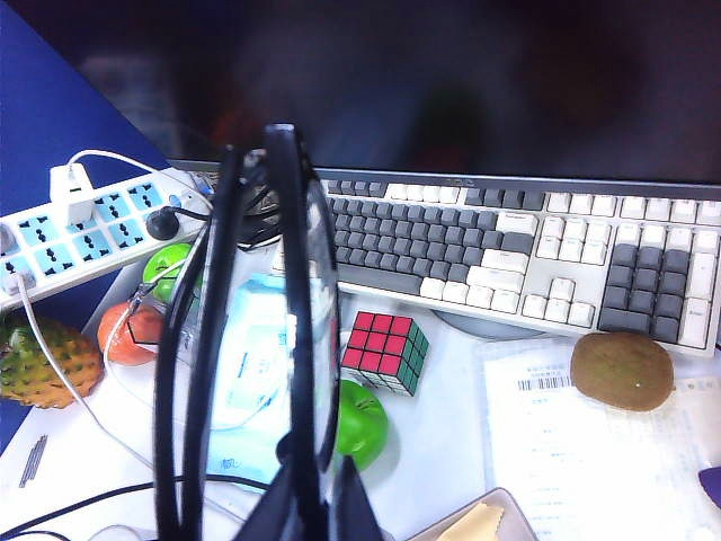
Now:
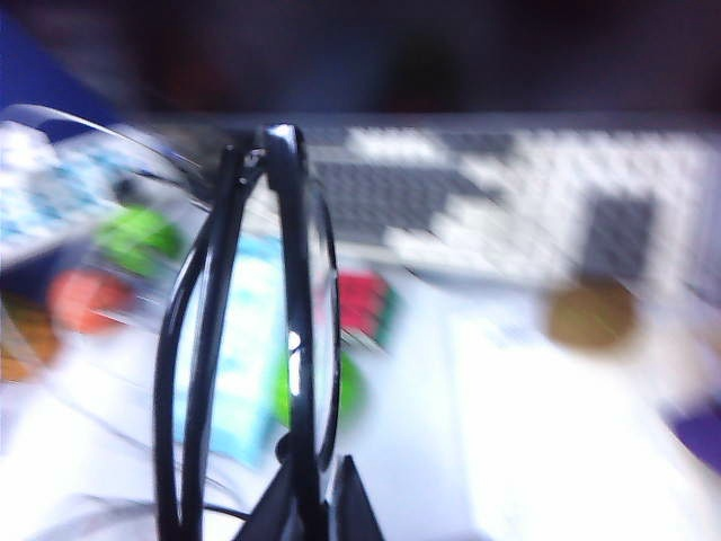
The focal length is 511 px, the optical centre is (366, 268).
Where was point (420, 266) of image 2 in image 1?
[449, 312]
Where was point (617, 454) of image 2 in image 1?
[646, 513]
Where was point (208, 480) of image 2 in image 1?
[236, 516]
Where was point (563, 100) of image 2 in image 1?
[589, 165]
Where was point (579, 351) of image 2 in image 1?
[608, 405]
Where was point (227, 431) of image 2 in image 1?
[254, 467]
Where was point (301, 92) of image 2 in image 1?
[340, 150]
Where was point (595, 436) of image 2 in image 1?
[623, 493]
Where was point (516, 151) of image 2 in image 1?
[546, 203]
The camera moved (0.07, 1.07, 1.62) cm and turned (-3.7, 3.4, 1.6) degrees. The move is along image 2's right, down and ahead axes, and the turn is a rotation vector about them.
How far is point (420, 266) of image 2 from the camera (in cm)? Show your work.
In image 1: (449, 312)
Lens distortion: small
Corrected for the turn = (449, 312) rotated by (3.7, -3.4, -1.6) degrees = (419, 277)
Parallax in y = 277 − 266 = 11 px
Pixels from centre = 277 − 268 = 9 px
Depth = (focal length × move down − pixels from centre × move ahead) / parallax = (511 × 1.07 − 9 × 1.62) / 11 = (546.77 − 14.58) / 11 = 532.19 / 11 = 48.4 cm
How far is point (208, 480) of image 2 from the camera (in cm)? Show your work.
In image 1: (236, 516)
Lens distortion: small
Corrected for the turn = (236, 516) rotated by (3.7, -3.4, -1.6) degrees = (214, 484)
Parallax in x = 214 − 208 = 6 px, too small to triangulate
Estimated depth ≈ 48.9 cm
